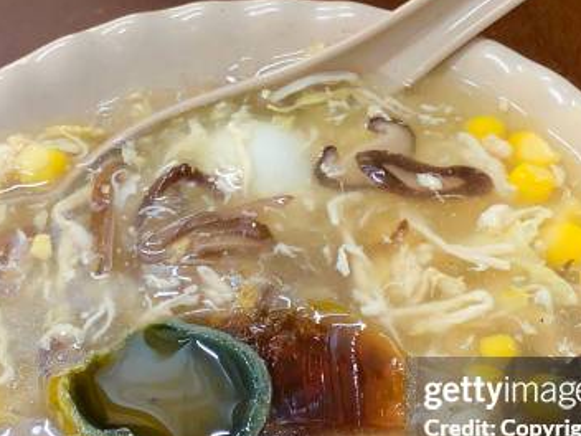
- How long is the sliced mushroom at (x=210, y=235) at its longest point?
(1) 1.3 inches
(2) 0.6 inches
- (1)
